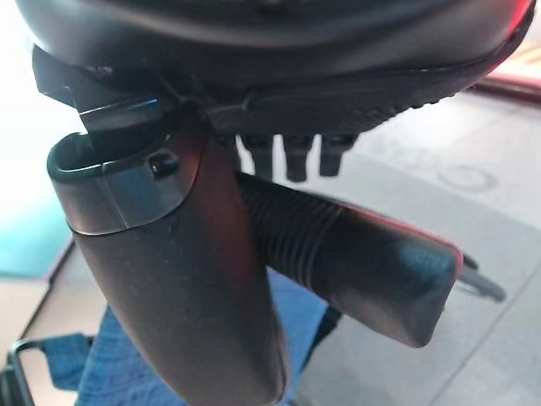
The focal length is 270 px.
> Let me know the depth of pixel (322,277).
7.2 centimetres
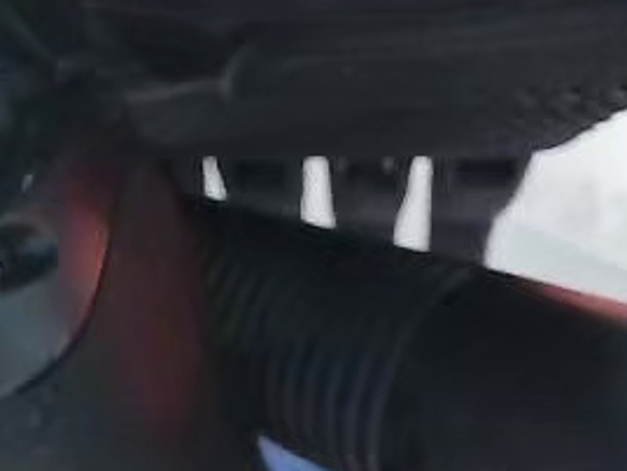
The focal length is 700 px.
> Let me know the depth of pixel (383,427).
7.2 centimetres
